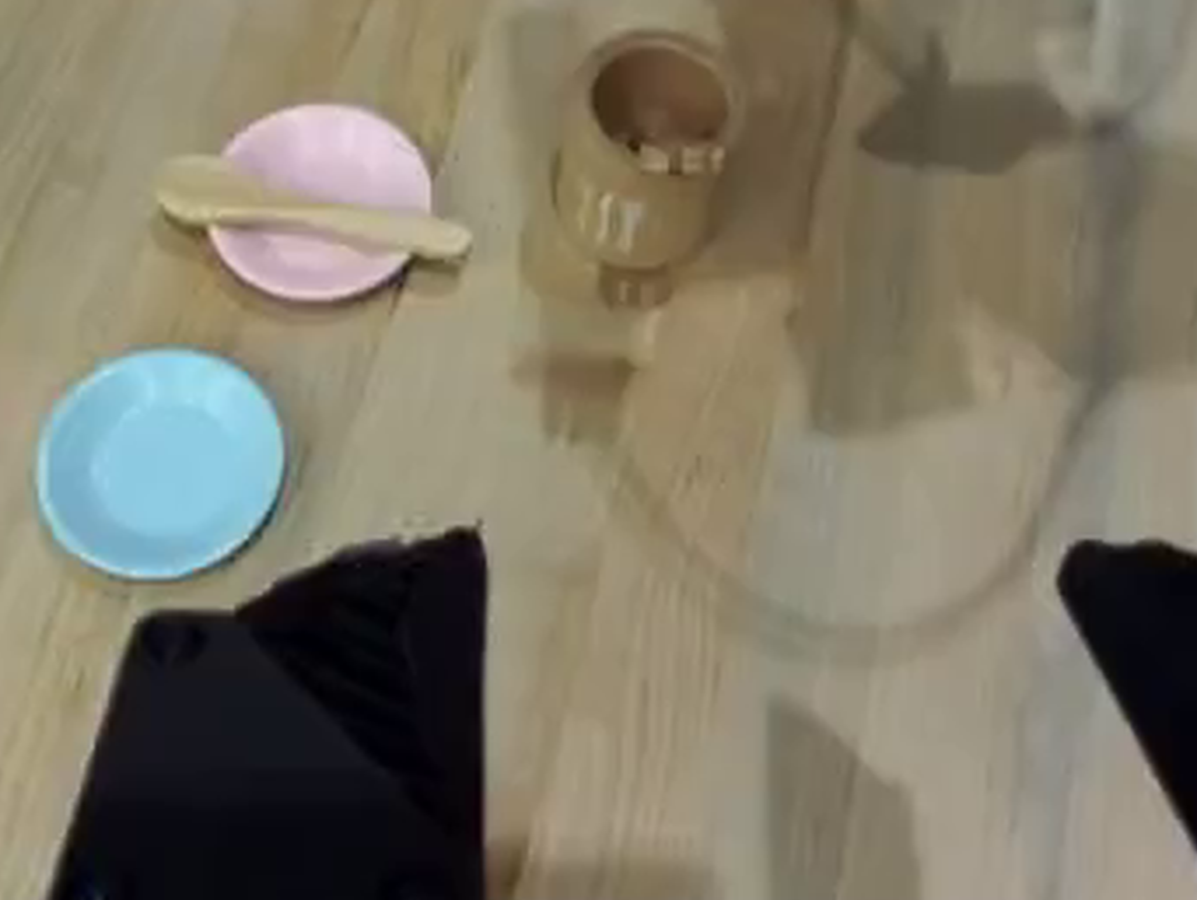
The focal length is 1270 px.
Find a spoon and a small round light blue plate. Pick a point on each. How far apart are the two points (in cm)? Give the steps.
Spoon: pixel (208, 190), depth ≈ 43.9 cm
Small round light blue plate: pixel (162, 435), depth ≈ 42.0 cm
Offset in the image plane ≈ 8.6 cm
Depth offset = 43.9 − 42.0 = 1.9 cm
Straight-line distance = √(offset in the image plane² + depth offset²) = √(8.6² + 1.9²) = 8.8 cm
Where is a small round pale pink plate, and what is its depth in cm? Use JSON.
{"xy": [327, 152], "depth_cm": 45.7}
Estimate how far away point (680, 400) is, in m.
0.433
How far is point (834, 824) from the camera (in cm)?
38.3
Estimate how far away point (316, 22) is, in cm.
48.7
